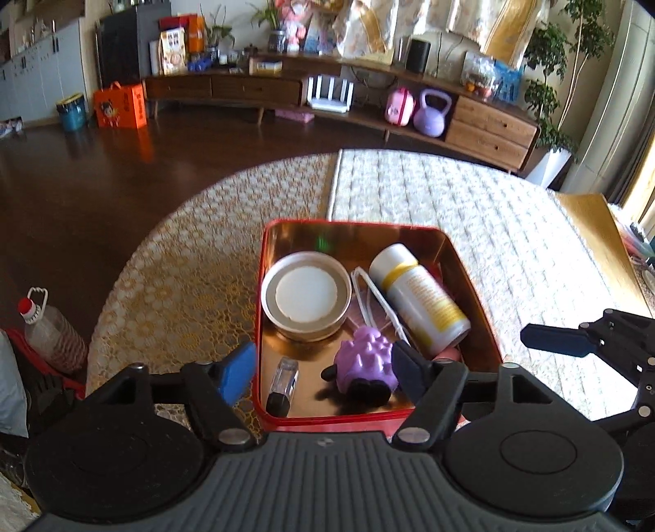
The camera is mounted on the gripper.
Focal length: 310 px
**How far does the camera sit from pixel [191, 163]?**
Approximately 1.381 metres.

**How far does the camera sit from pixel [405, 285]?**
Approximately 0.263 metres.

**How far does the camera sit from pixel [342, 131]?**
Approximately 1.773 metres.

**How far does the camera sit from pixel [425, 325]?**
Approximately 0.244 metres.

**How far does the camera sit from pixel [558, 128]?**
Approximately 1.269 metres.

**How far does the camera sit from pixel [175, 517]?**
Approximately 0.034 metres.

